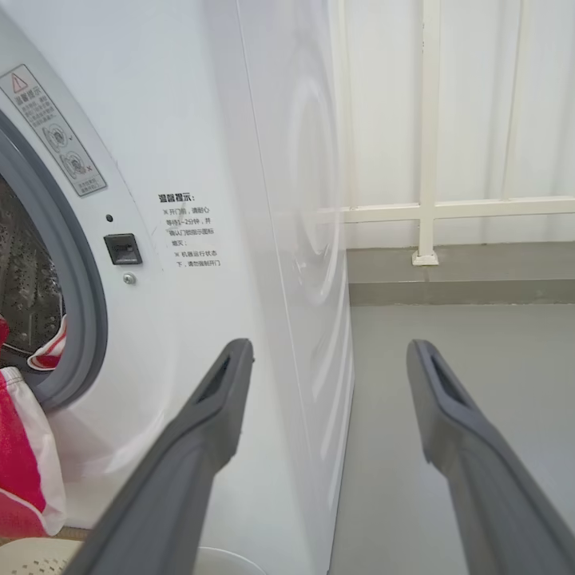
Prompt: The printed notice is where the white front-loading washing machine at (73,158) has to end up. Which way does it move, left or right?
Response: Right

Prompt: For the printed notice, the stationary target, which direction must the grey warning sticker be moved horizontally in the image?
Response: Right

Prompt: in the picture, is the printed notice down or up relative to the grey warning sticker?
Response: Down

